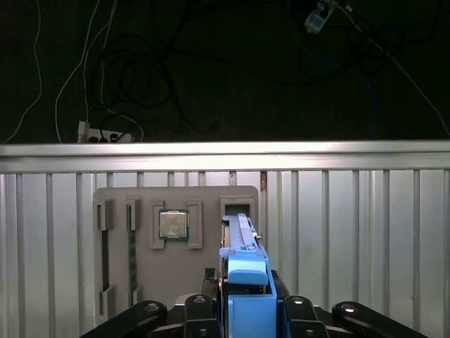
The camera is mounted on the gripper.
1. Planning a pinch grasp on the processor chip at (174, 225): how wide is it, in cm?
About 3.5 centimetres
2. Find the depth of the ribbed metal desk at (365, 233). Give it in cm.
About 36.3 centimetres
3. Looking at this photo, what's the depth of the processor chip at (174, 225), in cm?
About 34.0 centimetres
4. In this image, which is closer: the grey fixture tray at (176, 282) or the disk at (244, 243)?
The disk
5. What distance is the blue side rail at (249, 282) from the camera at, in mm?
About 124 millimetres
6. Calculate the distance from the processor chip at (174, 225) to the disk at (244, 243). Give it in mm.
About 195 millimetres
